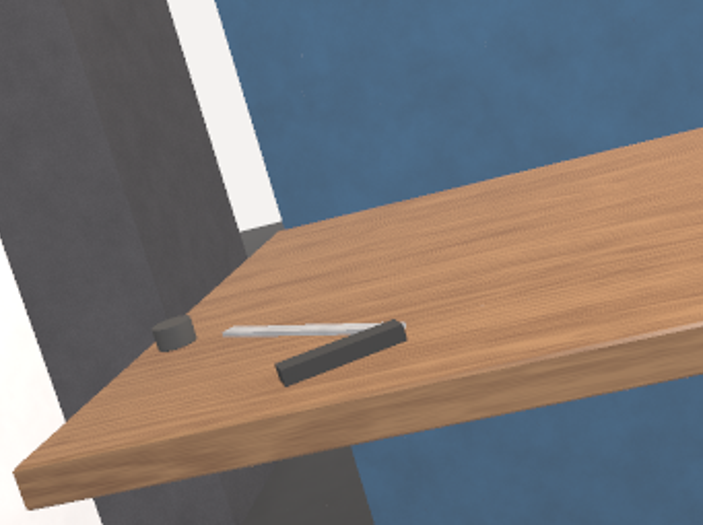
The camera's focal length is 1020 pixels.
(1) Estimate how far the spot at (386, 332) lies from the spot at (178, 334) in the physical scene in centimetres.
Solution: approximately 22 cm
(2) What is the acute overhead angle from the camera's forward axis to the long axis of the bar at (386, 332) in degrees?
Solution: approximately 77 deg
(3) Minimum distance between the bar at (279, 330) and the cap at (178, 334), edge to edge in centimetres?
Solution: approximately 3 cm
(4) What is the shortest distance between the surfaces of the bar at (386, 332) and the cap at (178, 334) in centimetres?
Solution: approximately 18 cm
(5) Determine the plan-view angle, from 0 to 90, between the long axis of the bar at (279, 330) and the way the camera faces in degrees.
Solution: approximately 45 deg
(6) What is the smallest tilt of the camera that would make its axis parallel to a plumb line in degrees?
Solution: approximately 78 deg
